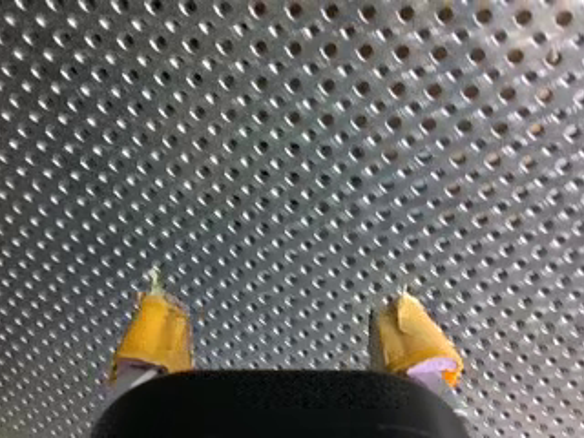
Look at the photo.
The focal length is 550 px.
- For the point at column 271, row 325 and the point at column 194, row 146, how much farther from the camera is the first? A rough figure will do. Write numbers in words.
- Seven centimetres
- Work out how far the point at column 477, row 342 is from the camera's viewpoint. A rough figure will do. Write numbers in words.
- Forty-one centimetres
- Is the gap between the camera and the point at column 462, row 139 smaller than 80 centimetres? Return a boolean.
- True
- Give me the range from the camera to the point at column 564, row 37. A rough figure will do. Write numbers in words.
- Thirty centimetres
